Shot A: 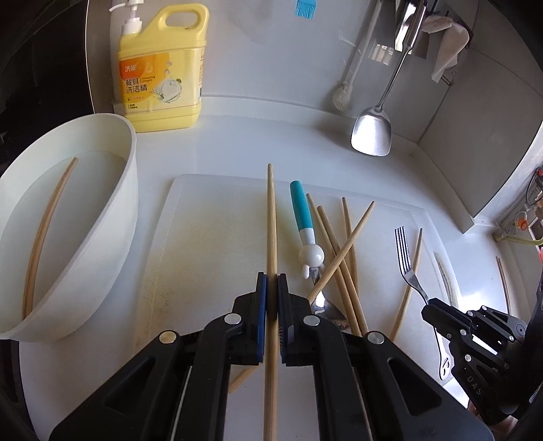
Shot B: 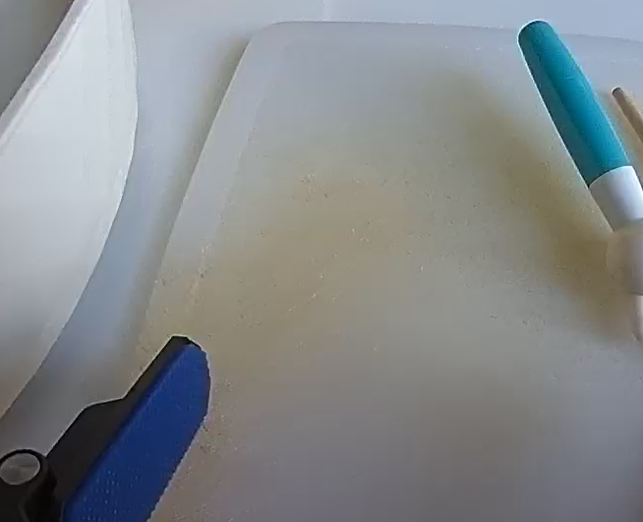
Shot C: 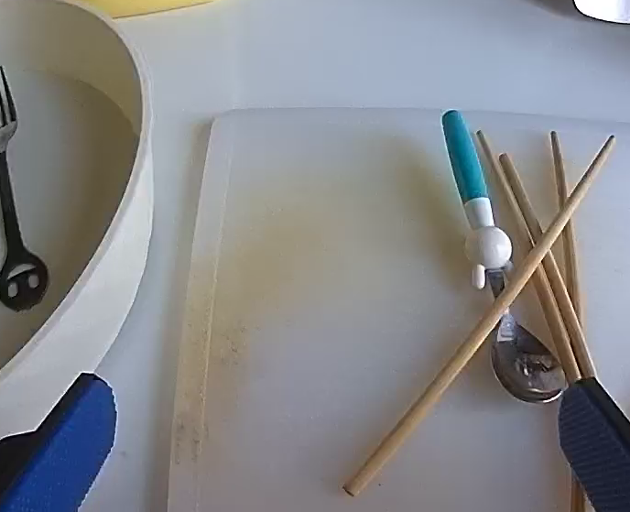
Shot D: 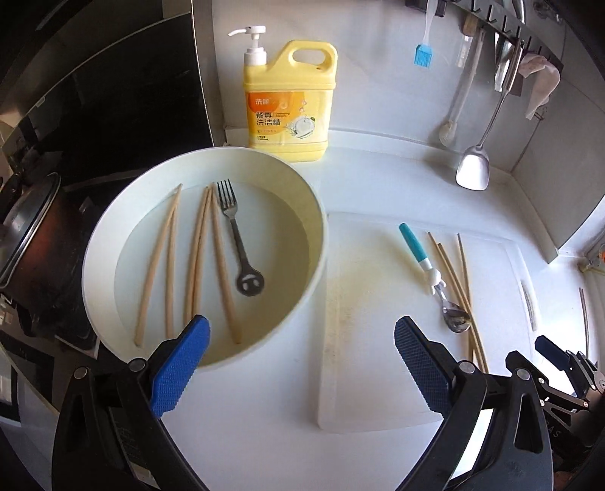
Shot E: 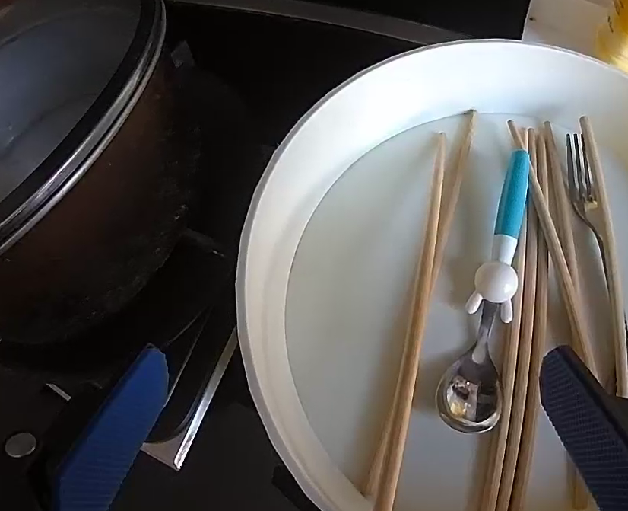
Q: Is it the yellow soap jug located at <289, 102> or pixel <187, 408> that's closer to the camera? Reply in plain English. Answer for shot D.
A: Pixel <187, 408> is closest.
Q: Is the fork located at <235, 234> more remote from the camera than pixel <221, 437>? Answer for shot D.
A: yes
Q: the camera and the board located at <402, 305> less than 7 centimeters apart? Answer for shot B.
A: no
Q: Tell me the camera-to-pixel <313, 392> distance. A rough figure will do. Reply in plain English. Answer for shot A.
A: Maybe 12 centimeters.
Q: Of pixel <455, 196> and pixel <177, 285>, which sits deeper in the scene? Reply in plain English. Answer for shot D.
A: Pixel <455, 196>, it's more distant.
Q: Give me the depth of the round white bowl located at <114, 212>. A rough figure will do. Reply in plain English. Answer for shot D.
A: Its depth is about 23 centimeters.
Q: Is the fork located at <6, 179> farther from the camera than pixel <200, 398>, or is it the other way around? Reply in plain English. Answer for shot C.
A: The fork located at <6, 179> lies farther out.
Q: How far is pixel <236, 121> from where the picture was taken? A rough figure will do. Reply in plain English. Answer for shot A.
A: Close to 34 centimeters.
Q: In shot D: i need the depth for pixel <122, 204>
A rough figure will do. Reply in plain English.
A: About 24 centimeters.
